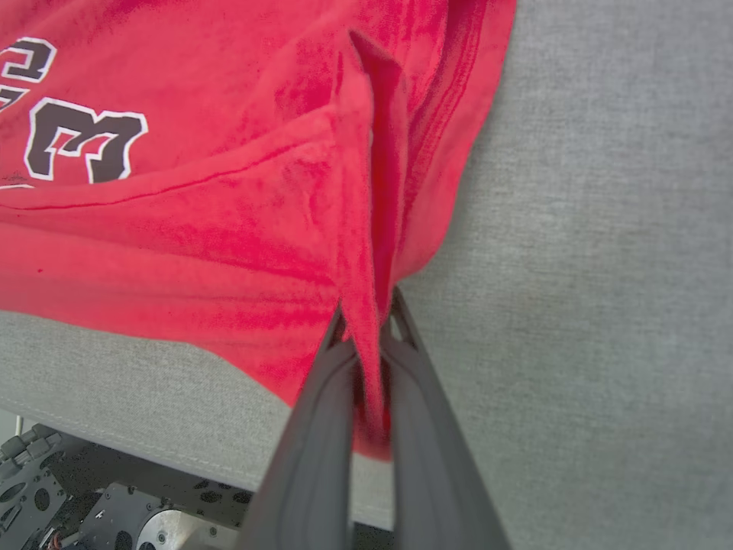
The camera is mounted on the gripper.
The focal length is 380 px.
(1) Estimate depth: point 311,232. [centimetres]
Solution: 14.2 cm
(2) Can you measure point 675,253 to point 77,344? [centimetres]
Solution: 27.5 cm
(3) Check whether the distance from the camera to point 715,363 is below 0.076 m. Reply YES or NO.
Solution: NO
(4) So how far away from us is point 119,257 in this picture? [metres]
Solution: 0.166 m
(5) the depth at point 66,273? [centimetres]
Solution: 17.1 cm
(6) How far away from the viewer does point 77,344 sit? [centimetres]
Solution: 19.4 cm
